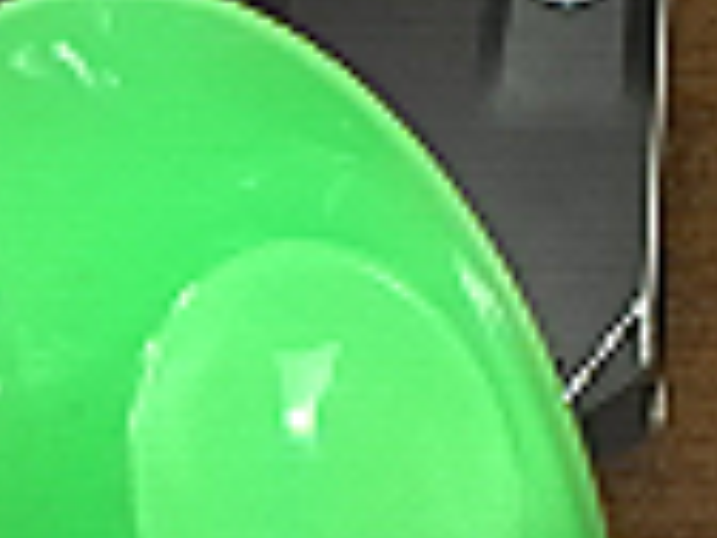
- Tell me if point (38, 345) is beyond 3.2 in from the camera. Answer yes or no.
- yes
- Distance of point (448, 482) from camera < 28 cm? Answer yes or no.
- yes
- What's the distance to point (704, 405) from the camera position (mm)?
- Roughly 638 mm from the viewpoint.
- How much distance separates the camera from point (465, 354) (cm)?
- It's 14.9 cm away.
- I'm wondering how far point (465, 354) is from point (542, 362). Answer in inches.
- Estimated: 1.3 in.
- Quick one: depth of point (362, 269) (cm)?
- I'd estimate 16.6 cm.
